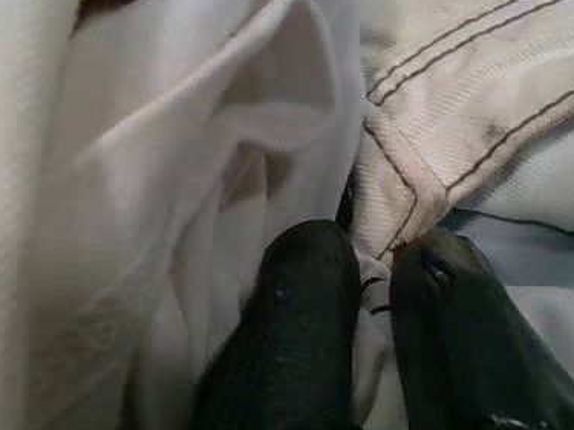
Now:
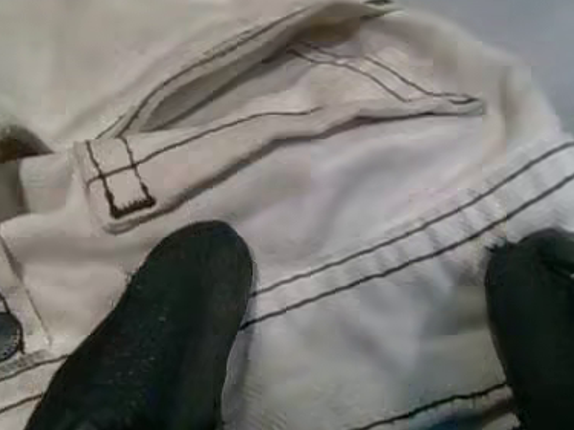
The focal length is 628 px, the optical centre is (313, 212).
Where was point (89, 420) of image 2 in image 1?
on the gripper
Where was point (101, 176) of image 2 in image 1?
out of view
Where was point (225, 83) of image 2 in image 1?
out of view
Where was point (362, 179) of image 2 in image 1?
out of view
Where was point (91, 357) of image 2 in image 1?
on the gripper
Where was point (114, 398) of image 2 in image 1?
on the gripper
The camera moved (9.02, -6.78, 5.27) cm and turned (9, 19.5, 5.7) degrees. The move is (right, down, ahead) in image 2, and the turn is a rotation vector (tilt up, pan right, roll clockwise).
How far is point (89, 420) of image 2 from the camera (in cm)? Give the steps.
In image 1: it moves with the camera, so can't triangulate
Estimated depth ≈ 6.1 cm
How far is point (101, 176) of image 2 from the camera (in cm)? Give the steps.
In image 1: out of view, so can't triangulate
Estimated depth ≈ 11.7 cm
